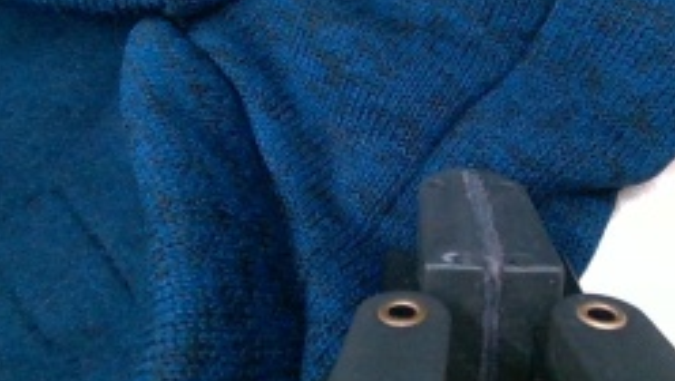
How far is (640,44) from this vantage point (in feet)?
0.34

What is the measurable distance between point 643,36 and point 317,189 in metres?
0.07

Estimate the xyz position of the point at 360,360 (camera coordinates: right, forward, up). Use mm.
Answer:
(3, 63, -18)

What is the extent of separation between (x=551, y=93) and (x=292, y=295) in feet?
0.20

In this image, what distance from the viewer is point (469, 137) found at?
4.14 inches

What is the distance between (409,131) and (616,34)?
0.04m

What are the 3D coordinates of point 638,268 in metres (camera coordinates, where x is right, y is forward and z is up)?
(0.050, 0.093, -0.013)

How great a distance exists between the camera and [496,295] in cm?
7.2

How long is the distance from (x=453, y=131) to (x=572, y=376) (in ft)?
0.18

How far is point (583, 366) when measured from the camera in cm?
5.9

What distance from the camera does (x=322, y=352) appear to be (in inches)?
3.67

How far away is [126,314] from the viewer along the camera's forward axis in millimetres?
102

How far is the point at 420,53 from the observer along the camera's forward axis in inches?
4.75

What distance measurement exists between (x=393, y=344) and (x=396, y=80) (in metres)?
0.06

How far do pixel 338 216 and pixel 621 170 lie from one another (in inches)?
1.91

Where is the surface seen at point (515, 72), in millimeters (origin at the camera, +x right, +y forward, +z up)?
(36, 114, 24)

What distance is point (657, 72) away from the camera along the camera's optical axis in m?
0.10

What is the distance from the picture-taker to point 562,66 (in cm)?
11.0
